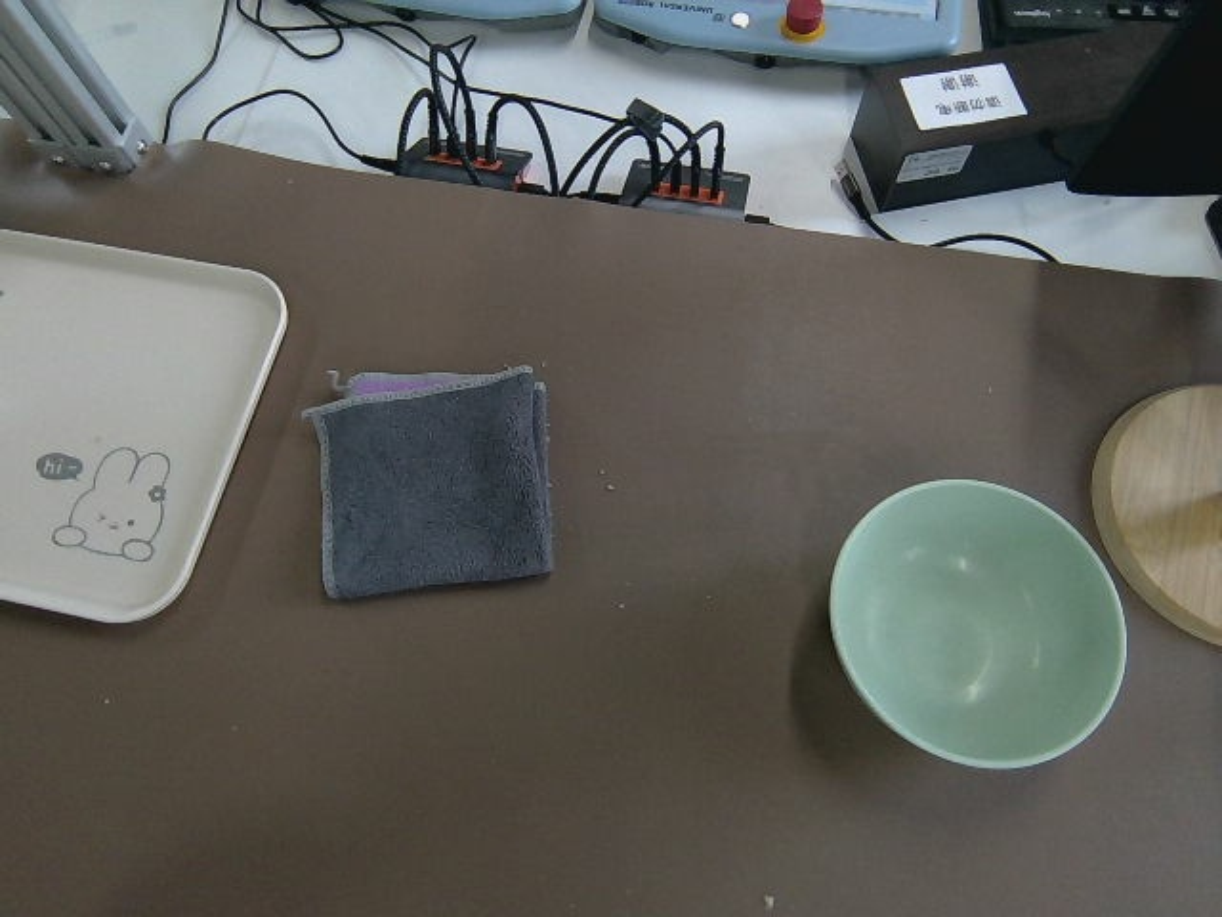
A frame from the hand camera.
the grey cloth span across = 13 centimeters
